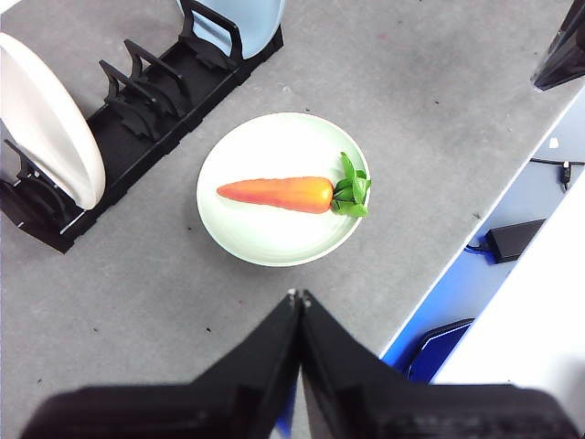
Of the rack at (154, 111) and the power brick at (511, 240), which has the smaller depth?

The rack

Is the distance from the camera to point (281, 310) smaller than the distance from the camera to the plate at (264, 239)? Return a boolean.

True

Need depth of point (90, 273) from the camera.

48.3 cm

